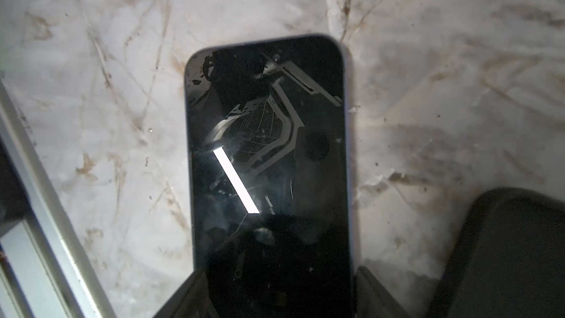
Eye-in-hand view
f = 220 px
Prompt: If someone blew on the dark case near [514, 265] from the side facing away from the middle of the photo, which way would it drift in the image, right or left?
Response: left

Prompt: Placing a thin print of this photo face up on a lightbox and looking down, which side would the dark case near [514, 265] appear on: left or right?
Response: right

